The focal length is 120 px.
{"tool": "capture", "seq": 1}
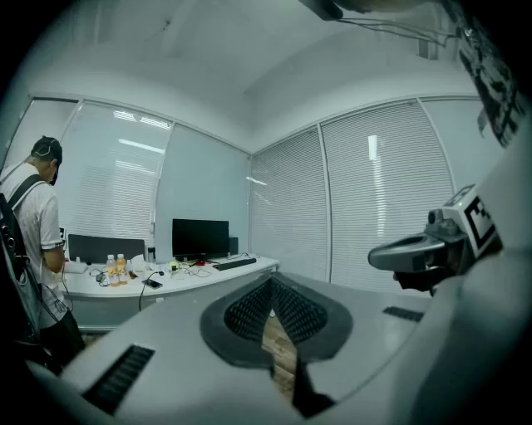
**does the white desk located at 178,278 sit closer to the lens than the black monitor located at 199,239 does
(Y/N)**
Y.

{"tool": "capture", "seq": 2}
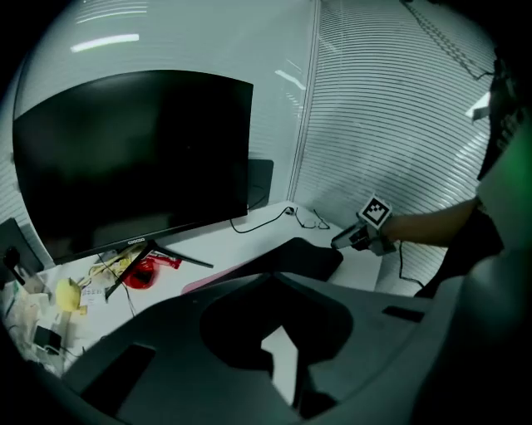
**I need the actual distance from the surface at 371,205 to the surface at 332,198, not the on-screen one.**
Straight line: 38.0 cm.

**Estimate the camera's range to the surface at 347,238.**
Roughly 31.7 cm.

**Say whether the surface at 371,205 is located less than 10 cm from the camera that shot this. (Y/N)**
N.

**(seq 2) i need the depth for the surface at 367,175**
Around 47.4 cm.

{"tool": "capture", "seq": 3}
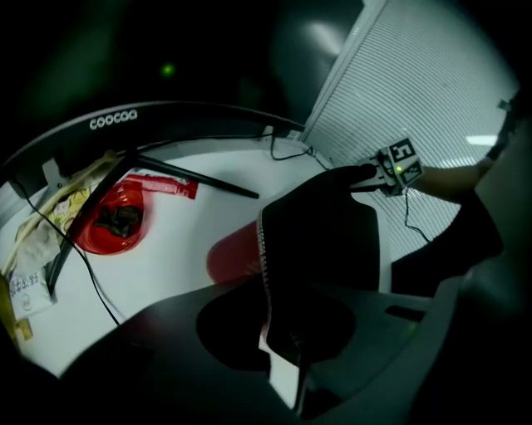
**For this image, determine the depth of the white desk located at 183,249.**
Somewhere near 11.9 cm.

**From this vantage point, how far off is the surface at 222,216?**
16.7 cm or so.

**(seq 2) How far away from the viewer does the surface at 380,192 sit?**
That's 44.5 cm.

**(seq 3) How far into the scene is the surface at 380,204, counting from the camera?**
Looks like 55.6 cm.

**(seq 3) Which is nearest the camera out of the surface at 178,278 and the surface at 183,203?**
Should be the surface at 178,278.

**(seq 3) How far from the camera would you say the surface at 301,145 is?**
60.6 cm or so.

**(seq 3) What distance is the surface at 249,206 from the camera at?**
Roughly 19.9 cm.

